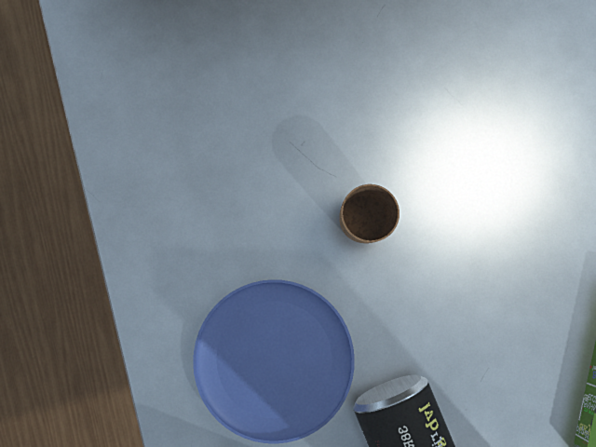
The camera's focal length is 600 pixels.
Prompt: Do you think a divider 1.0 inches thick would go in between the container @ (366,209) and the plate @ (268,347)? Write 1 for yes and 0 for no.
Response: 1

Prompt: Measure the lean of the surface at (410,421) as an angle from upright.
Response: 83°.

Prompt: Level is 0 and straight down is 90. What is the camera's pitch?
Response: 85°.

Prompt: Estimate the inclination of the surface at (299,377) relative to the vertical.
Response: 90°.

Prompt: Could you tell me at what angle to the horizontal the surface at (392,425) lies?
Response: 17°.

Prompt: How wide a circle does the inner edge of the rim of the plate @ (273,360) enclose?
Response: 5.3 inches.

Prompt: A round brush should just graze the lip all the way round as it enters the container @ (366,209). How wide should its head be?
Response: 1.8 inches.

